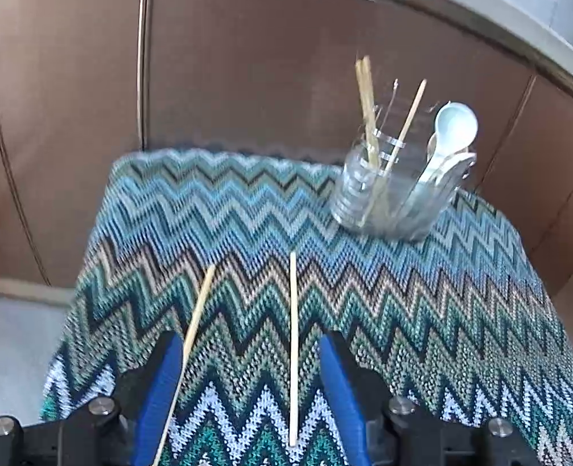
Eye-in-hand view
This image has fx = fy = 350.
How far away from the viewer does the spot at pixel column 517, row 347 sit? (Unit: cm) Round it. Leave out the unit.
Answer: 33
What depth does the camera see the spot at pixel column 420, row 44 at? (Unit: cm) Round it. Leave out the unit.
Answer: 39
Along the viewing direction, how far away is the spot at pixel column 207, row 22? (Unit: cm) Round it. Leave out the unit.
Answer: 36
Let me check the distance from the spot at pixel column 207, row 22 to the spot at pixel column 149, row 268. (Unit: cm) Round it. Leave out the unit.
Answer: 30
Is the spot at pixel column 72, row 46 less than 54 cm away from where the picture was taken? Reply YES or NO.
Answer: YES
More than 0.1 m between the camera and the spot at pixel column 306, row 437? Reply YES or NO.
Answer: YES
